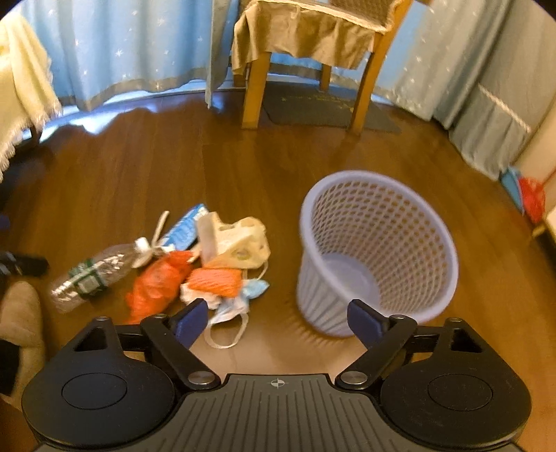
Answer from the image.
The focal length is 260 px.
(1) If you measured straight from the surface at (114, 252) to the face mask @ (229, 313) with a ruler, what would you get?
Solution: Approx. 9.4 in
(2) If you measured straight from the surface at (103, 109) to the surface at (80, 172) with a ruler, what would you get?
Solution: Approx. 15.0 in
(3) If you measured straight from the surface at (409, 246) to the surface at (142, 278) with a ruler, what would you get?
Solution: Approx. 18.3 in
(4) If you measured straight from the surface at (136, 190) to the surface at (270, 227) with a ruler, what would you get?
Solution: Approx. 13.3 in
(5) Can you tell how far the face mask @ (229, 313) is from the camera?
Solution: Approx. 16.4 in
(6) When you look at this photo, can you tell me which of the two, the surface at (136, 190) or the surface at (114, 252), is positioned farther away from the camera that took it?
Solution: The surface at (136, 190)
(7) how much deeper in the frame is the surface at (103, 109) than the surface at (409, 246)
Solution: Approx. 12.3 in
